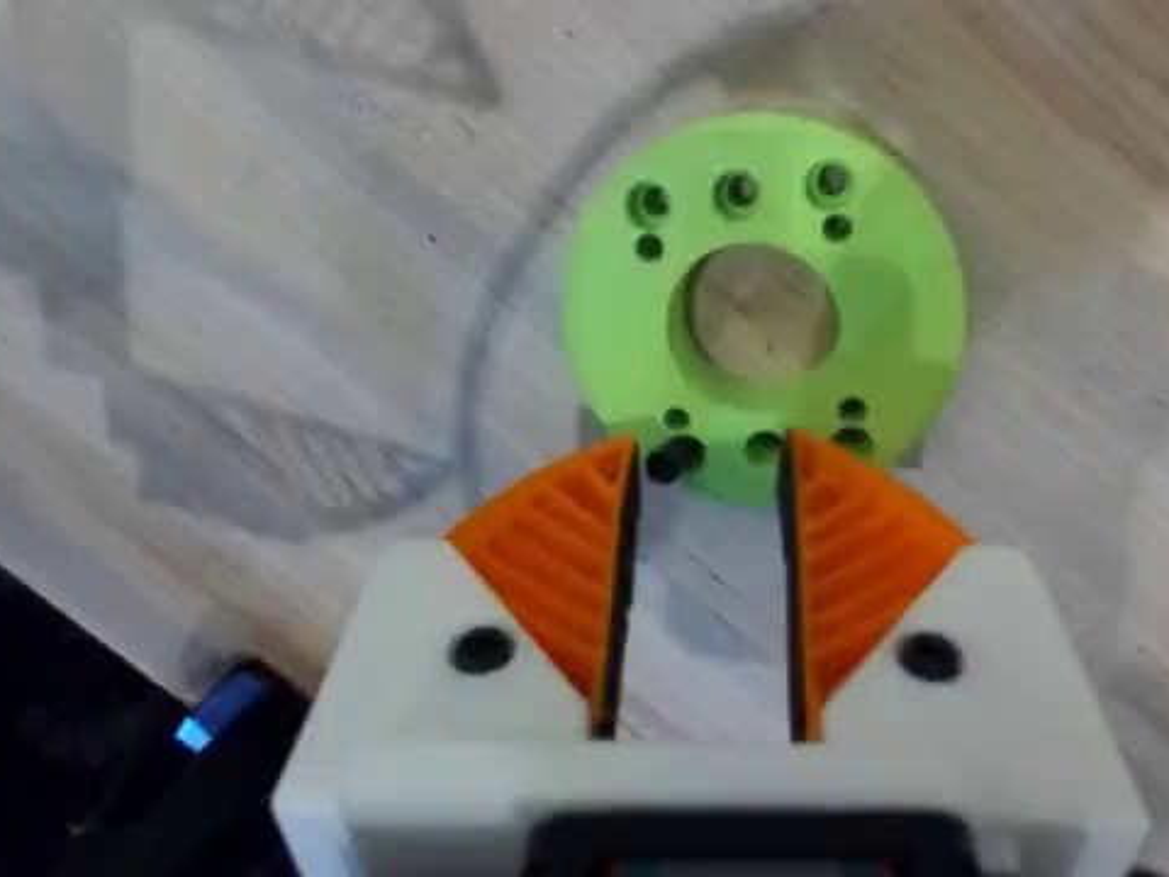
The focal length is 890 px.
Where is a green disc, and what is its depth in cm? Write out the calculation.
Position in the image: (758, 179)
Edge pixels: (573, 366), (950, 241)
Apparent size = √((950 - 573)² + (366 - 241)²) = 397 px
Real size ≈ 8.7 cm
Distance = focal length · real size / apparent size = 890 · 8.7 / 397 = 19.5 cm
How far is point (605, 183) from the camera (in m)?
0.21
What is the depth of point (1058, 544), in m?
0.22
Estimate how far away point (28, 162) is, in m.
0.24
